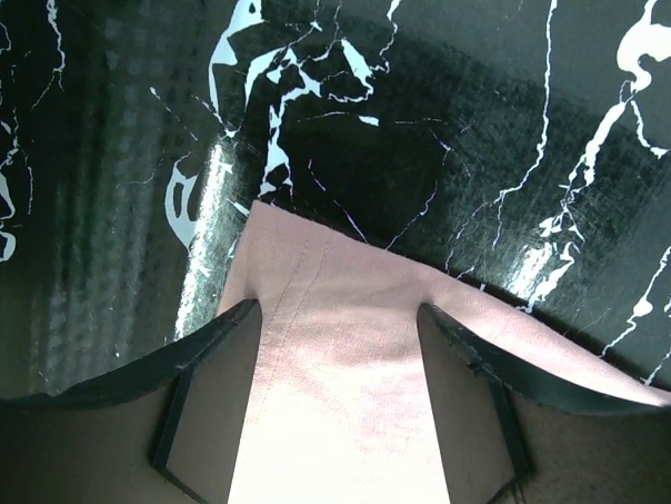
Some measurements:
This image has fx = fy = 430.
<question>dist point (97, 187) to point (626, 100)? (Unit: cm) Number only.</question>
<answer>16.6</answer>
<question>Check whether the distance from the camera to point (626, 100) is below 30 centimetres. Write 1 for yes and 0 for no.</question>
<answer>1</answer>
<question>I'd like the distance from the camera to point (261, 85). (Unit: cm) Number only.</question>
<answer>12.7</answer>
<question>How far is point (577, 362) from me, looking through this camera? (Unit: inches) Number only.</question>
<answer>6.4</answer>
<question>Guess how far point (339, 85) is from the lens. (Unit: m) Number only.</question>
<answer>0.127</answer>
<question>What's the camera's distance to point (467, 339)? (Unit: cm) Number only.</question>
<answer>10.9</answer>
